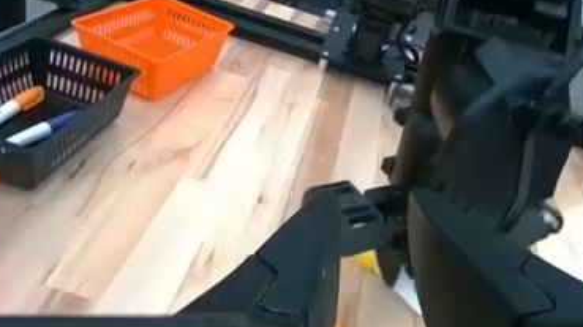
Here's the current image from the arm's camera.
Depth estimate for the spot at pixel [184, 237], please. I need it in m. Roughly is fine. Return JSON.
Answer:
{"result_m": 0.41}
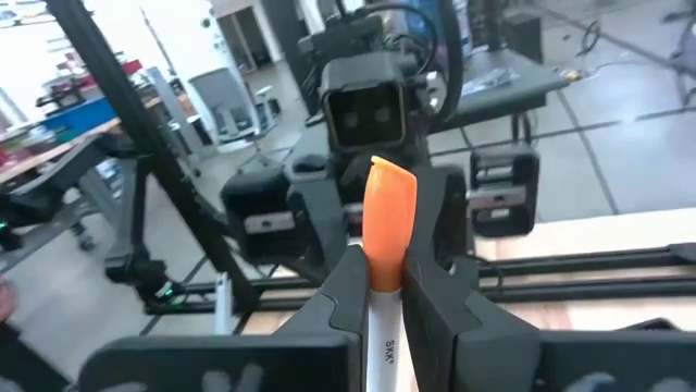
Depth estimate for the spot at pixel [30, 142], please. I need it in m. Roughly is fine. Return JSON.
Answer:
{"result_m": 2.55}
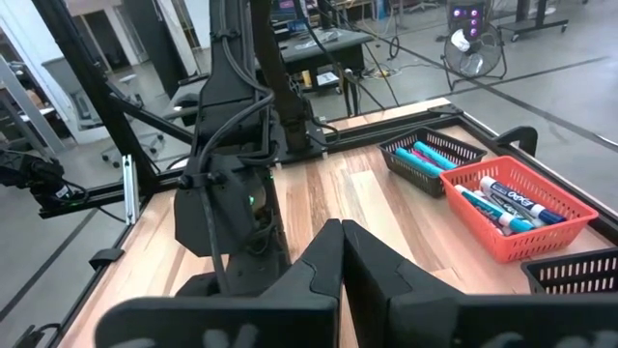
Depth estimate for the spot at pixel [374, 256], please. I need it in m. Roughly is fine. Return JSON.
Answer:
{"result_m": 0.08}
